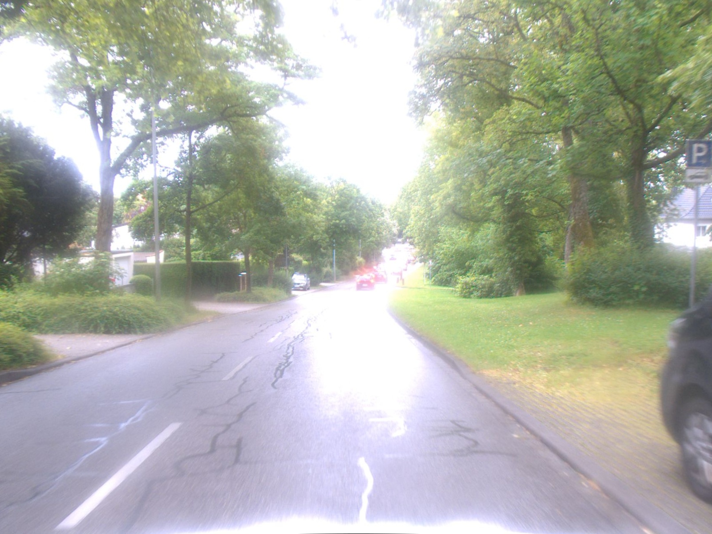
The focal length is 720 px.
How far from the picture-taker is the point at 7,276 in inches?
988

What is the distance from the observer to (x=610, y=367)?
35.8 ft

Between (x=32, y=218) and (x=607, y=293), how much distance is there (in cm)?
2090

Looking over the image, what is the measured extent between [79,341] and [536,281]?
1209 inches

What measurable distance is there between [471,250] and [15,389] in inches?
1586

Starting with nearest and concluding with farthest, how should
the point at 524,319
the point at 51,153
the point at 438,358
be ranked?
the point at 438,358, the point at 524,319, the point at 51,153

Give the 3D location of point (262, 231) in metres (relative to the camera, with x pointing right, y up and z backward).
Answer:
(-5.59, 2.00, -42.88)

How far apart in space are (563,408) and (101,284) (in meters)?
21.7

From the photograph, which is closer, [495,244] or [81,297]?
[81,297]

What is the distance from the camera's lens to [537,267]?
4398 cm

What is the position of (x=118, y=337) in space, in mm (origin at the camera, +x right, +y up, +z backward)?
(-6214, -1758, -18790)

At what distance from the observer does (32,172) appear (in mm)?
26161

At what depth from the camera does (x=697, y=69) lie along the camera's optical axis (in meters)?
9.48

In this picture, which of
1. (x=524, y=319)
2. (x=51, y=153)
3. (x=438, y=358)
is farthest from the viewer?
(x=51, y=153)

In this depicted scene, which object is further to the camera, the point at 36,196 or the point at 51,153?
the point at 51,153

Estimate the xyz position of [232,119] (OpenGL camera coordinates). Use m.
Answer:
(-4.77, 5.43, -27.73)

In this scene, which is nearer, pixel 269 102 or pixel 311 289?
pixel 269 102

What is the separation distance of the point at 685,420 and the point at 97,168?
24836mm

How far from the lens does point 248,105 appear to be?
24.5 metres

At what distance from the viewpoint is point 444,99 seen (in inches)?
778

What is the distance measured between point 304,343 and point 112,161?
1350 cm

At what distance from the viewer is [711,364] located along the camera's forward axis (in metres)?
4.78

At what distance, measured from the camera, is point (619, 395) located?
8746 mm
